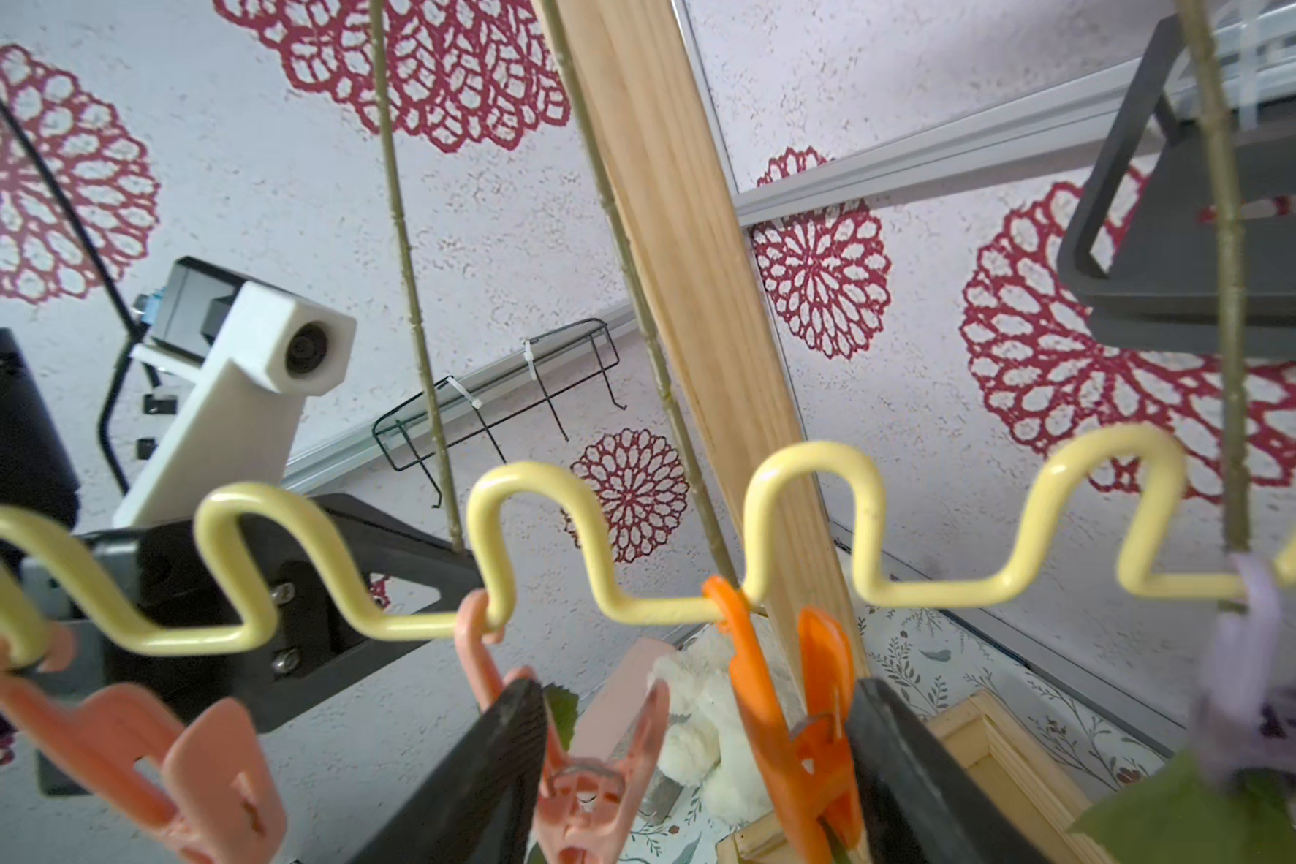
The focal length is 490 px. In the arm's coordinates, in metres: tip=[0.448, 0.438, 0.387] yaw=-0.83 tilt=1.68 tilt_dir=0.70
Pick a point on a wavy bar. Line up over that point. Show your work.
Wavy bar: at (524, 487)
Spot straight below the gripper: (699, 709)
Gap right in the image: about -0.011 m
Gap up in the image: about -0.001 m
Image right, in the arm's axes = (cos(yaw), sin(yaw)) = (cos(-0.83), sin(-0.83)) = (0.675, -0.738)
Image up, in the arm's axes = (-sin(yaw), cos(yaw)) = (0.738, 0.675)
Move = gap right * image right + gap up * image up = -0.011 * (0.675, -0.738) + (-0.001) * (0.738, 0.675) = (-0.008, 0.007) m
New position = tip + move = (0.448, 0.438) + (-0.008, 0.007) = (0.440, 0.445) m
Length of the move = sqrt((-0.008)^2 + 0.007^2) = 0.011 m
Lined up before moving (within 0.02 m)? 0.011 < 0.02, so yes
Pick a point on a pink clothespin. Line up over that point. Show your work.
Pink clothespin: at (601, 783)
Spot straight below the gripper: (699, 709)
Gap right in the image: about -0.027 m
Gap up in the image: about 0.002 m
Image right, in the arm's axes = (cos(yaw), sin(yaw)) = (cos(-0.83), sin(-0.83)) = (0.675, -0.738)
Image up, in the arm's axes = (-sin(yaw), cos(yaw)) = (0.738, 0.675)
Move = gap right * image right + gap up * image up = -0.027 * (0.675, -0.738) + 0.002 * (0.738, 0.675) = (-0.017, 0.021) m
New position = tip + move = (0.448, 0.438) + (-0.017, 0.021) = (0.431, 0.459) m
Length of the move = sqrt((-0.017)^2 + 0.021^2) = 0.027 m
Lined up before moving (within 0.02 m)? 0.027 >= 0.02, so no
